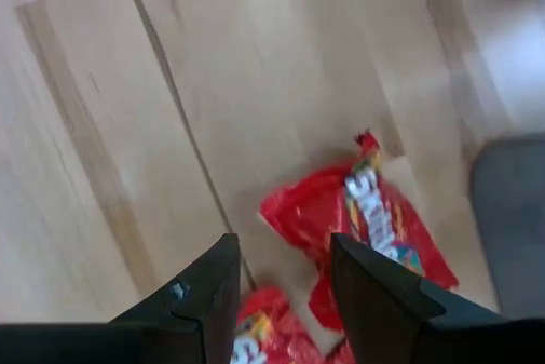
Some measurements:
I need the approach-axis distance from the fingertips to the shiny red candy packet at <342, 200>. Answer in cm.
3.0 cm.
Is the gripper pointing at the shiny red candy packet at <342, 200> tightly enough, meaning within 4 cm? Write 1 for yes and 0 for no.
1
